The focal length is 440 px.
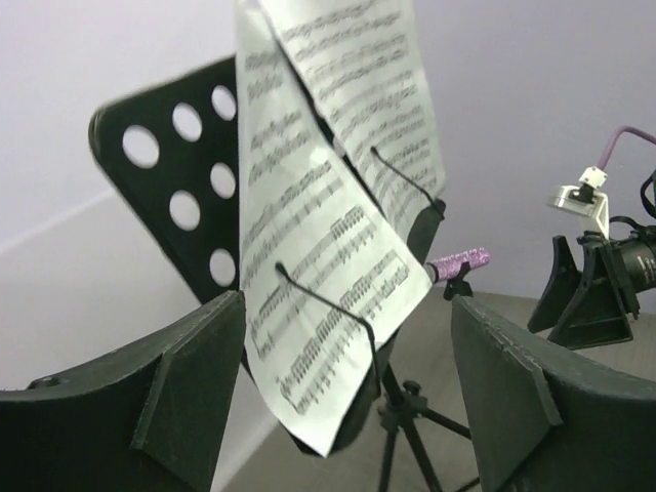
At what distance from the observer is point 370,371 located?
0.350m

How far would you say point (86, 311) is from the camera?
2.401ft

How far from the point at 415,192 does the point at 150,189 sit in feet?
1.208

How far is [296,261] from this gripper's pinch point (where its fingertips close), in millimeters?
198

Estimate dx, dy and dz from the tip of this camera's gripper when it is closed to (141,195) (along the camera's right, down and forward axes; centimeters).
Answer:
(-10.7, -4.6, 9.7)

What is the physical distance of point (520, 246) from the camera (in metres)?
0.974

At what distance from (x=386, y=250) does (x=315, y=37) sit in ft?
0.692

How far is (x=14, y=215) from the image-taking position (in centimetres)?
66.1

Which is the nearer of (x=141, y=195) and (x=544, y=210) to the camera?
(x=141, y=195)

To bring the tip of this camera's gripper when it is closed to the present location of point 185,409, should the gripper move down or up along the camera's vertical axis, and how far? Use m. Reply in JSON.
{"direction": "down", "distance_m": 0.017}

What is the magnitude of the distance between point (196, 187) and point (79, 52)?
1.976 feet

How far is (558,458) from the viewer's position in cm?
6.9

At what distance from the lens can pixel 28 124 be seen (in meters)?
0.670

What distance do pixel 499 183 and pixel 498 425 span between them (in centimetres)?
90.8

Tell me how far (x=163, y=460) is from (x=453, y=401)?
853 millimetres

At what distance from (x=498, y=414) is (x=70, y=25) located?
840 mm

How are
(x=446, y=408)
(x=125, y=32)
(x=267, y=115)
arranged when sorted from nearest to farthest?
(x=267, y=115)
(x=125, y=32)
(x=446, y=408)

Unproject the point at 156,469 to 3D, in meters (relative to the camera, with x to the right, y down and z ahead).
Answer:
(-0.032, 0.042, 0.084)

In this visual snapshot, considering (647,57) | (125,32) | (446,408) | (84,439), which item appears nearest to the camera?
(84,439)

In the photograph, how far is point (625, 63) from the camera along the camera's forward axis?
67.7 centimetres

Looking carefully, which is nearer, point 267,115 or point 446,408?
point 267,115

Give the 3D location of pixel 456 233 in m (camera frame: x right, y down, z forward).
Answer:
(0.315, -0.031, 1.064)

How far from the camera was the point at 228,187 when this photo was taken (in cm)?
29.7

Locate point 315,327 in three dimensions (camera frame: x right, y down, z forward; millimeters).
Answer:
(-9, 63, 342)

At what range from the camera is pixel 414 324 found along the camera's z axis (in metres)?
1.082

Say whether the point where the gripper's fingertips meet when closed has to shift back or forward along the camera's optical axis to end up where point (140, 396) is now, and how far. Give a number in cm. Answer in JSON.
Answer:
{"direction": "back", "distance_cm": 7.1}

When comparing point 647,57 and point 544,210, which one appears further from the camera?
point 544,210
